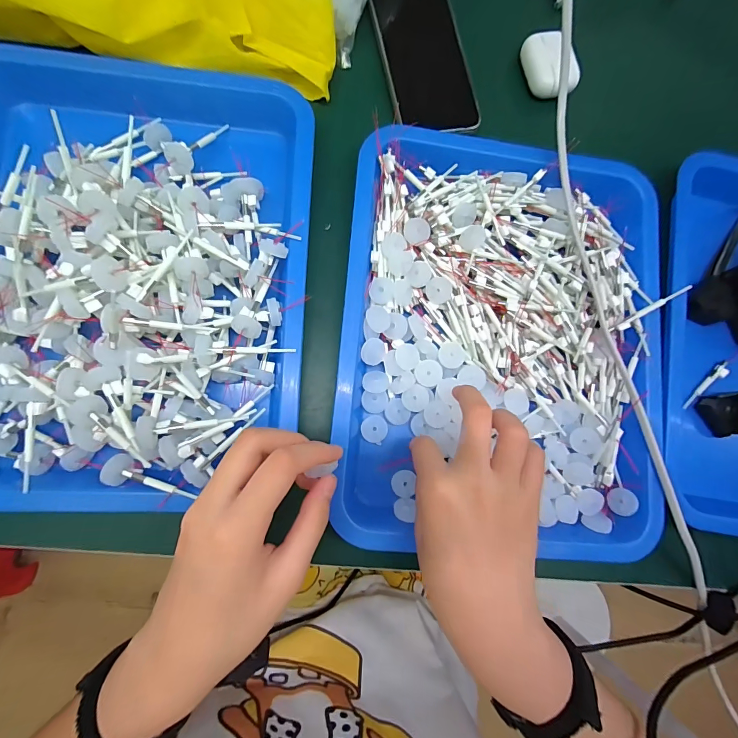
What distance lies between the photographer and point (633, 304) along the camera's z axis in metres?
0.31

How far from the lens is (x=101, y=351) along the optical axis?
23.5 centimetres

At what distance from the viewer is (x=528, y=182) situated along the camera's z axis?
0.31m

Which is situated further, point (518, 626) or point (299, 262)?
point (299, 262)

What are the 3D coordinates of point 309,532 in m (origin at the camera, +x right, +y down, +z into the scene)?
(-0.033, 0.092, 0.208)

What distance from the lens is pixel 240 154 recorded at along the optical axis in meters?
0.32

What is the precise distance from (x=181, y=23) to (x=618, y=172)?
1.250 feet

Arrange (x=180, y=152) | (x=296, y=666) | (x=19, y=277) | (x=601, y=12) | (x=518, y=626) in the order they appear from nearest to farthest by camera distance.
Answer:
(x=518, y=626)
(x=19, y=277)
(x=180, y=152)
(x=296, y=666)
(x=601, y=12)

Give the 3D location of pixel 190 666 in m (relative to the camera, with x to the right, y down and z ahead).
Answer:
(-0.085, 0.142, 0.178)

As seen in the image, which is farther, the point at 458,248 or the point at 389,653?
the point at 389,653

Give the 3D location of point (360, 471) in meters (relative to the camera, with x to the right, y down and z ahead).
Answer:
(-0.007, 0.080, 0.292)

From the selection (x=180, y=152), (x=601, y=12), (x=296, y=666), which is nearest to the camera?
(x=180, y=152)

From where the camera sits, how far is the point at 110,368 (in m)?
0.24

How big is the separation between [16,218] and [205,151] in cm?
14.1

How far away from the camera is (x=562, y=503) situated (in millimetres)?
295

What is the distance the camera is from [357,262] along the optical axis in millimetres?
288

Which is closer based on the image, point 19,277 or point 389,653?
point 19,277

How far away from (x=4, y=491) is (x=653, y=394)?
0.49 m

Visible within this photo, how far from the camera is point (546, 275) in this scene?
0.31 m

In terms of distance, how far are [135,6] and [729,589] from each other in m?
0.66

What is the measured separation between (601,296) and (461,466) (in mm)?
194

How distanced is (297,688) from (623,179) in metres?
0.54

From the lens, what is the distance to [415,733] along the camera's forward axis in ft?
1.03
